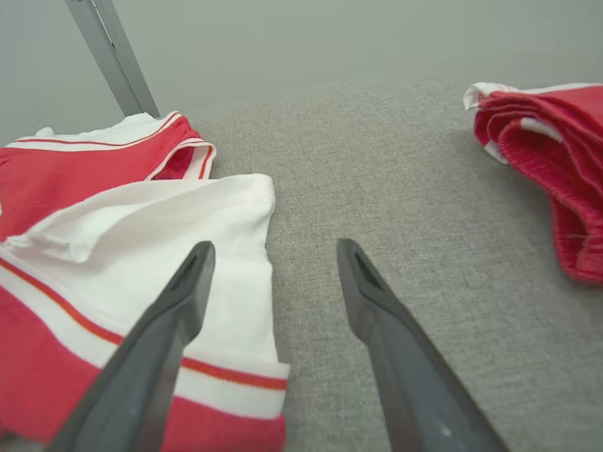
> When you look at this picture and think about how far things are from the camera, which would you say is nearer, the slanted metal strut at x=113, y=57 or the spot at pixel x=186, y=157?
The spot at pixel x=186, y=157
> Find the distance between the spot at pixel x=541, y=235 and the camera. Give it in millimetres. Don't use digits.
One hundred fifty-eight millimetres
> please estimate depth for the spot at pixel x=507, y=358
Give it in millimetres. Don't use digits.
One hundred twenty-two millimetres
